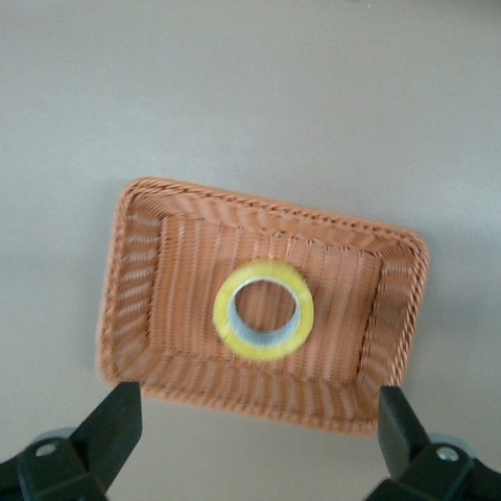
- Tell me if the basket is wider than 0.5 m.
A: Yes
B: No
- B
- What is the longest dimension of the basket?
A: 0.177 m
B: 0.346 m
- B
